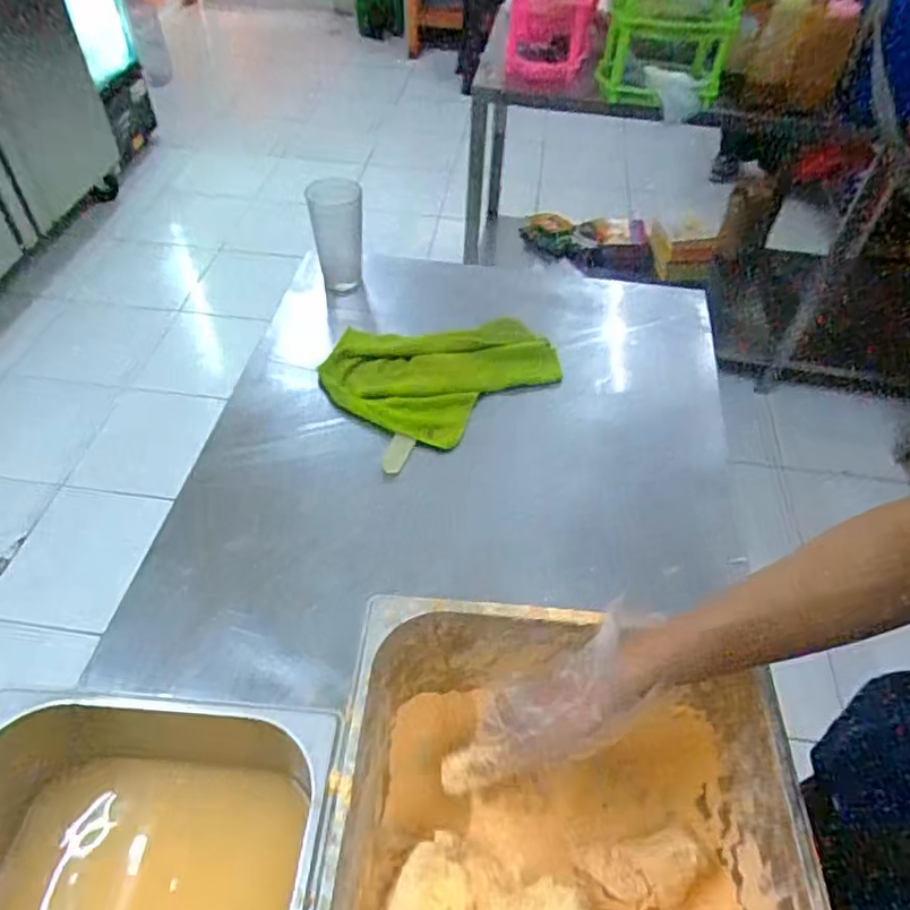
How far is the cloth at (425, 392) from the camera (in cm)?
97.6
